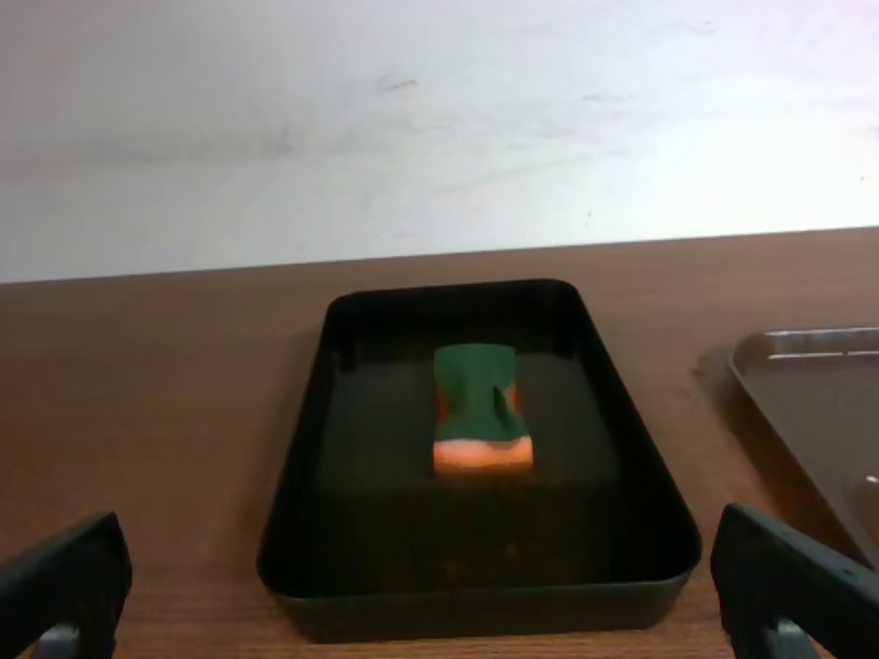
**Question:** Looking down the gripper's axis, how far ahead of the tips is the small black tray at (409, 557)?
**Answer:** The approach depth from the fingertips to the small black tray at (409, 557) is about 14 cm.

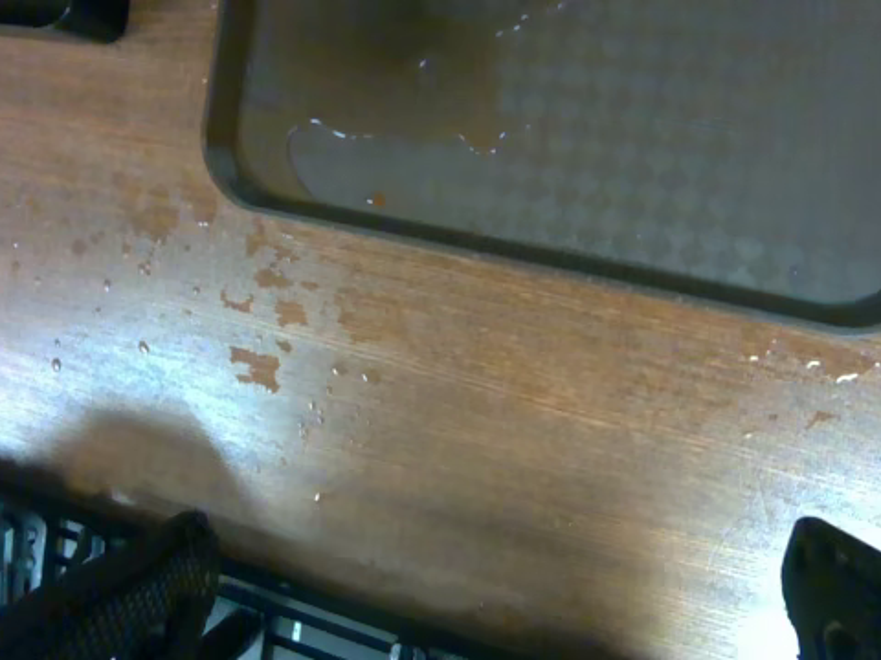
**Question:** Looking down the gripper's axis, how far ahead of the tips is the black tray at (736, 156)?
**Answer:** The approach depth from the fingertips to the black tray at (736, 156) is about 24 cm.

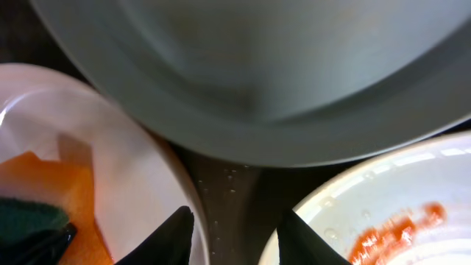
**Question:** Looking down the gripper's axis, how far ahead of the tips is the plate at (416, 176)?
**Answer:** The approach depth from the fingertips to the plate at (416, 176) is about 1 cm.

